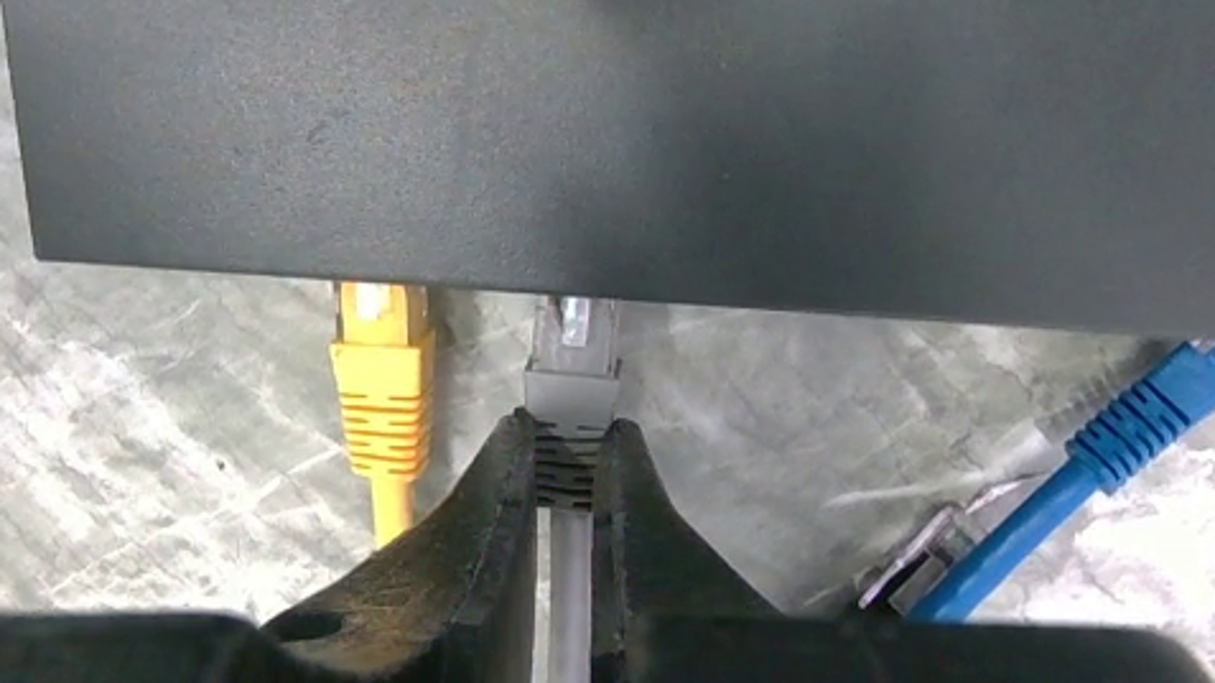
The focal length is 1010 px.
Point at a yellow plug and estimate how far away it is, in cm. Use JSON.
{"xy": [385, 337], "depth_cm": 13.9}
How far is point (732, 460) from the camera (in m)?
0.159
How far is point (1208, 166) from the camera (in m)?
0.114
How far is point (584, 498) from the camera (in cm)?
10.9
